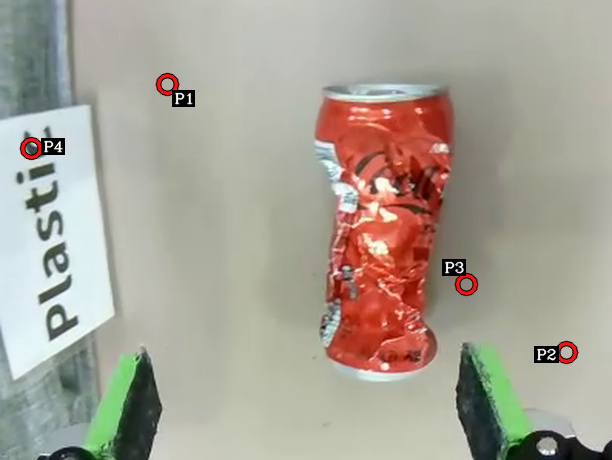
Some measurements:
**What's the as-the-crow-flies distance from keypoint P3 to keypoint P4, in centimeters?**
about 21.0 centimeters

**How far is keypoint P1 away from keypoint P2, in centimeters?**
about 24.6 centimeters

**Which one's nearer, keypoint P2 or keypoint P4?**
keypoint P4

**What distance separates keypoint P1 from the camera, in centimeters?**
about 24.8 centimeters

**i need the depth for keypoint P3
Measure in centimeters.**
about 26.9 centimeters

